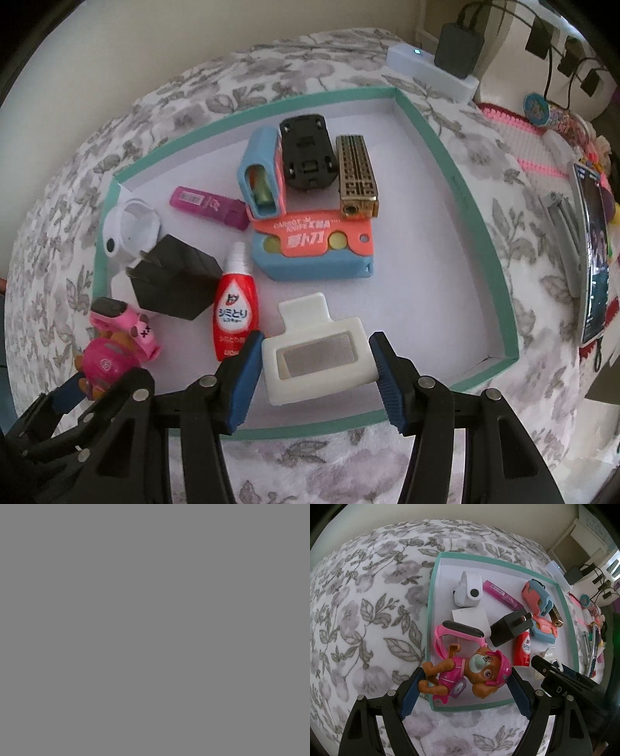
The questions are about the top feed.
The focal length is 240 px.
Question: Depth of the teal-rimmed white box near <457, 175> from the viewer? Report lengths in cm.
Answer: 12.9 centimeters

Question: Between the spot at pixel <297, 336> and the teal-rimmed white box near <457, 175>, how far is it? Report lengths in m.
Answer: 0.143 meters

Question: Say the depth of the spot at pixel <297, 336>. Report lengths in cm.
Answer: 11.1 centimeters

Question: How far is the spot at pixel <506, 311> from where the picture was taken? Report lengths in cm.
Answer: 10.9 centimeters

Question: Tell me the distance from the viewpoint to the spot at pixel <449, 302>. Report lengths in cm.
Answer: 13.5 centimeters

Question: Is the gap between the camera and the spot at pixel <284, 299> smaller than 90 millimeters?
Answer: No

